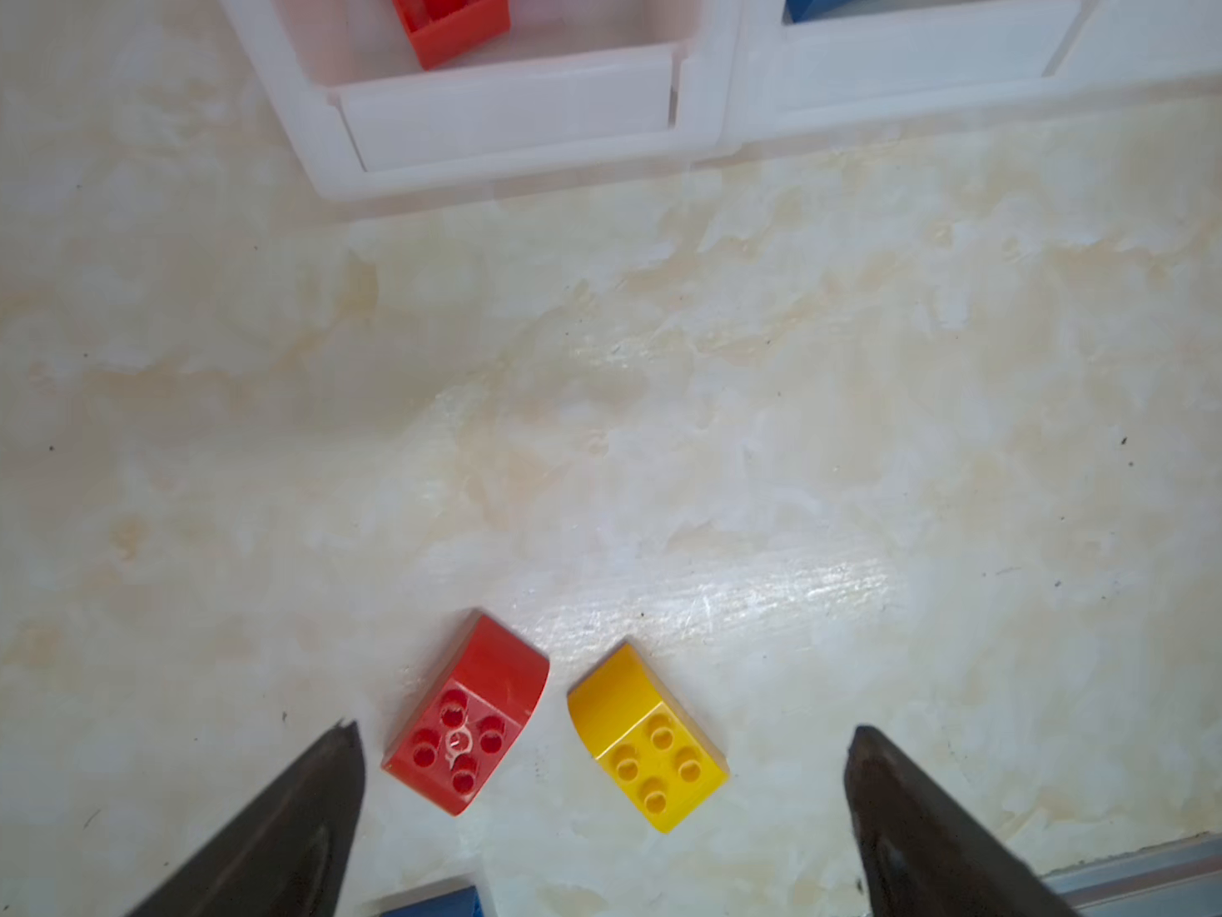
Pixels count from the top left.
The actual distance between the marbled table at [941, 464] and the yellow sloped brick at [645, 741] is close to 6 inches.
The red sloped plastic brick at [464, 716] and the white translucent joined containers at [508, 110] are 7 inches apart.
Looking at the marbled table and the white translucent joined containers, the camera sits closer to the white translucent joined containers.
